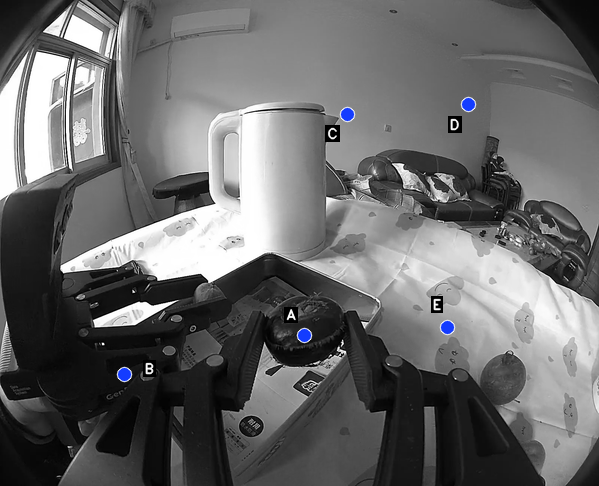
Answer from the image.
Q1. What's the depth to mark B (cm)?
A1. approx. 7.2 centimeters

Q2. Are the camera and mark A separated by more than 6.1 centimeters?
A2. yep

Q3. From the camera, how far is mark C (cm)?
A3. approx. 222.9 centimeters

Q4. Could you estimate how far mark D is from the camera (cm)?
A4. approx. 240.6 centimeters

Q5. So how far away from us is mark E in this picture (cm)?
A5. approx. 22.6 centimeters

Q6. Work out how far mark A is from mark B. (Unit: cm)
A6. approx. 8.9 centimeters

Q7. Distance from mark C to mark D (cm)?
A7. approx. 243.0 centimeters

